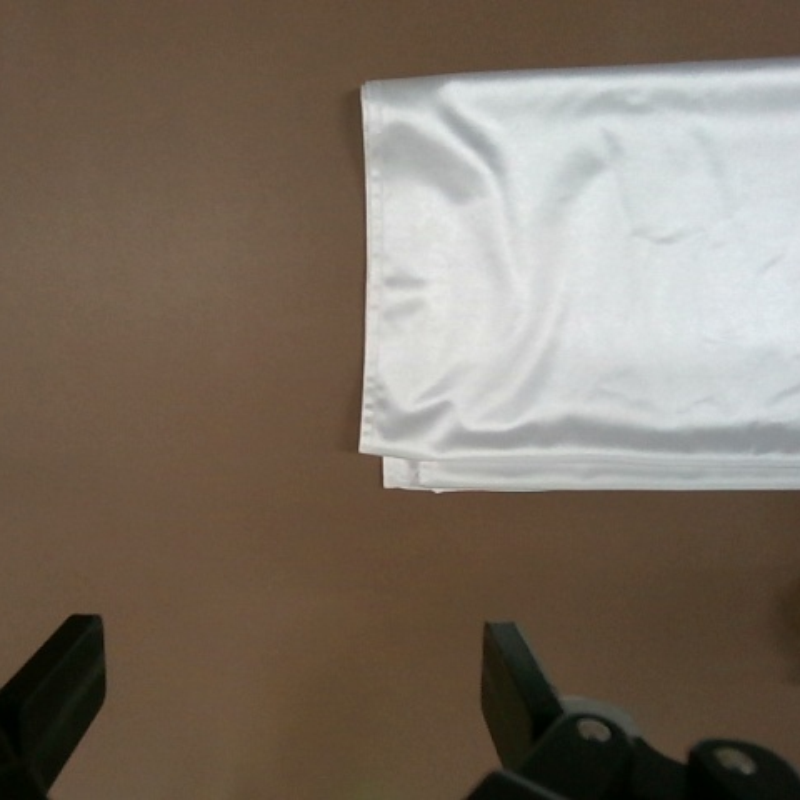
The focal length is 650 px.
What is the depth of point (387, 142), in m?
0.531
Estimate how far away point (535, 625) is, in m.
0.605
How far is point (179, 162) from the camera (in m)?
0.559
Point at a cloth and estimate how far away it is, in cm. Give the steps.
Location: (614, 282)
Opposite edges: (610, 70), (610, 489)
Apparent span = 489 - 70 = 419 px
Real span: about 34.9 cm
Depth = focal length * real span / apparent span = 650 * 34.9 / 419 = 54.1 cm
